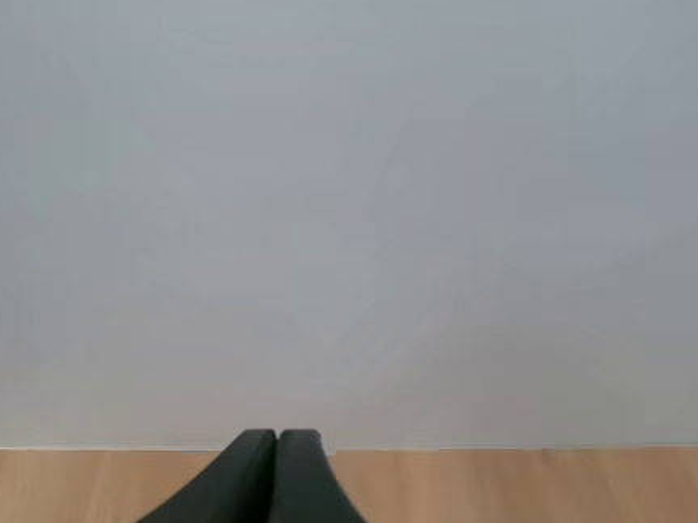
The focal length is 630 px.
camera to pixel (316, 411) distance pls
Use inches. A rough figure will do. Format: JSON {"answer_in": 21}
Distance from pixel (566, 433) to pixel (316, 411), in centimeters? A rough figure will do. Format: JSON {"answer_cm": 23}
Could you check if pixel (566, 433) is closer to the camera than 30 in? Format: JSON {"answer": true}
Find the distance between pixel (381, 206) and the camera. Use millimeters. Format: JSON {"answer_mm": 391}
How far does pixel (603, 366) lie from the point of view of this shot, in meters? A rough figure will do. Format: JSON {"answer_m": 0.50}
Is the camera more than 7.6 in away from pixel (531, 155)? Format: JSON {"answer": true}
